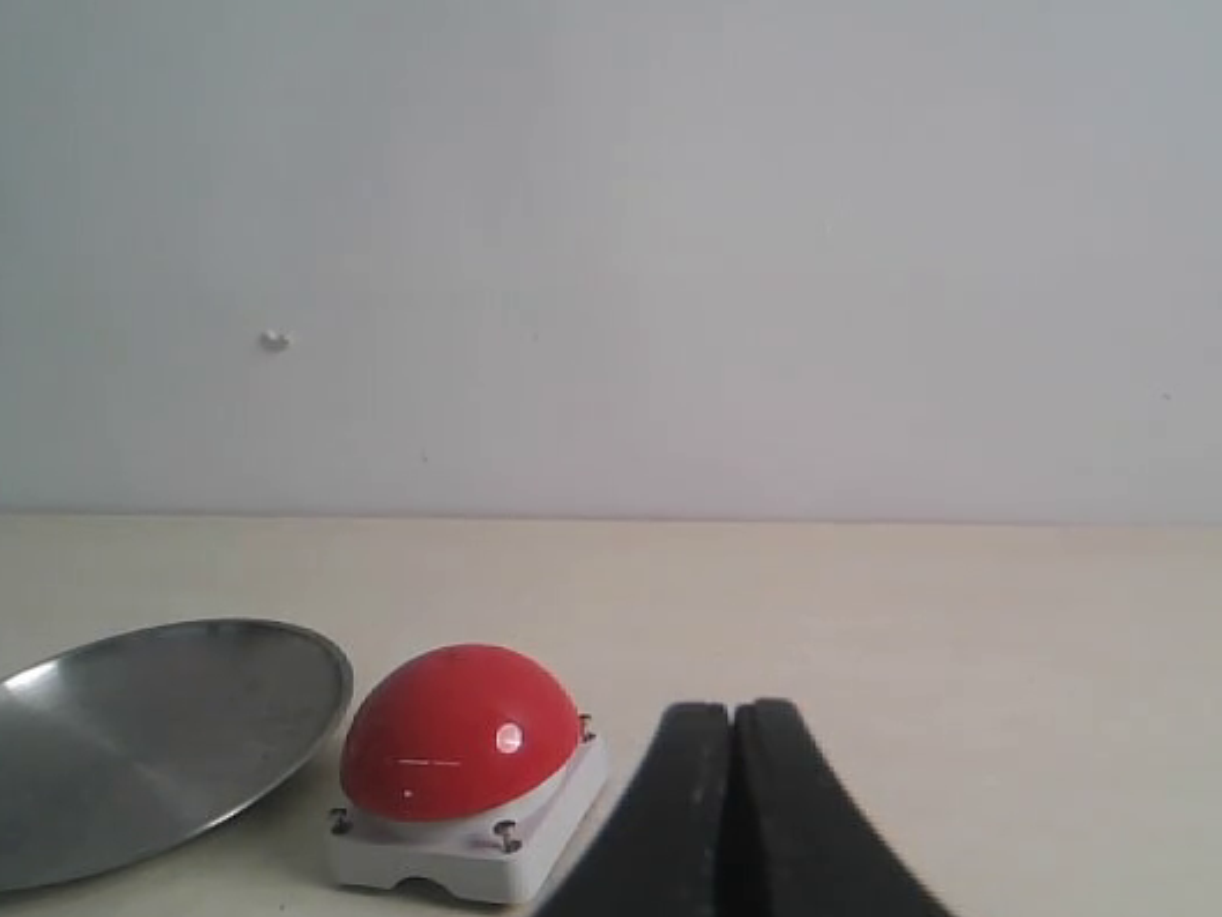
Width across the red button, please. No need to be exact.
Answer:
roughly 102 millimetres
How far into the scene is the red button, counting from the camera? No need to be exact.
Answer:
roughly 420 millimetres
